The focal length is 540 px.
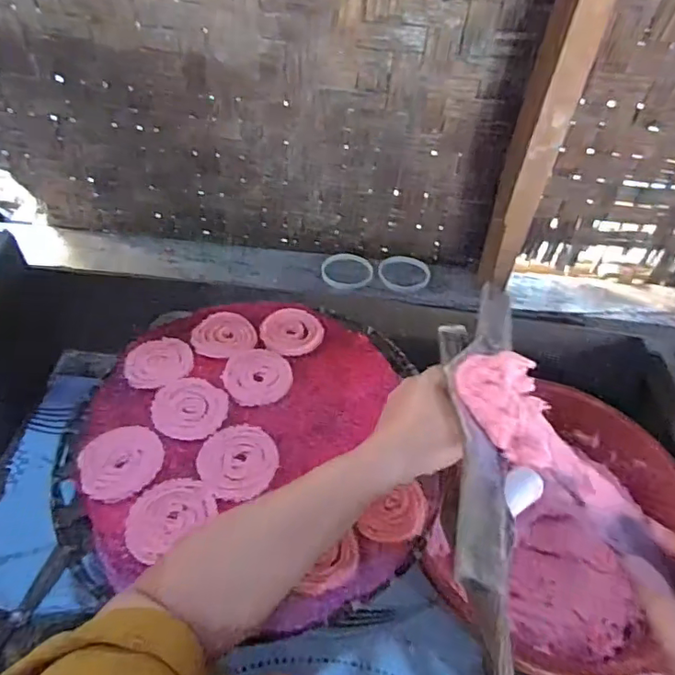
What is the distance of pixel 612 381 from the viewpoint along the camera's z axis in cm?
84.3

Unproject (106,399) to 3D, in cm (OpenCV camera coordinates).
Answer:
(-25.5, 6.9, 59.4)

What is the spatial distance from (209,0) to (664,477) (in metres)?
0.831

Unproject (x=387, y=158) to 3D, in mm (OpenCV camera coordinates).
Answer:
(78, -279, 838)

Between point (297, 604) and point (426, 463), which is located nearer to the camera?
point (426, 463)

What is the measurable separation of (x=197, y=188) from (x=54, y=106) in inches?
9.35

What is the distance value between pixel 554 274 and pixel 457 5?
1.680 feet

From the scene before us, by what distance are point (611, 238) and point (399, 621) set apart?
0.726 metres

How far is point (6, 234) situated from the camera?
2.437ft

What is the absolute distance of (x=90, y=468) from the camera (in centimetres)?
53.2

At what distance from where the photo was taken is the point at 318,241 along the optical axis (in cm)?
97.6

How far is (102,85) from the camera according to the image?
2.585 ft

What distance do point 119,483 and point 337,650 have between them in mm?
323

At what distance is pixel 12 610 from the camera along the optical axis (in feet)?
2.048

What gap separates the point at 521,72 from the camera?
2.365 feet

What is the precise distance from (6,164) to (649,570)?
1.057 metres

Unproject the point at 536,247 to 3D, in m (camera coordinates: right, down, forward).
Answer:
(0.359, -0.161, 0.969)

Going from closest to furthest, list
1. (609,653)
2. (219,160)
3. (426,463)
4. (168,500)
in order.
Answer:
(426,463) < (168,500) < (609,653) < (219,160)

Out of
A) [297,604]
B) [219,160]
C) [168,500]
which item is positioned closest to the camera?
[297,604]

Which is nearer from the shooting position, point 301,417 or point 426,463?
point 426,463

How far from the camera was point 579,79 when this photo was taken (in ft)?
2.080

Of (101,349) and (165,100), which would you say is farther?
(101,349)

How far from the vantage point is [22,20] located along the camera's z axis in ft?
2.392
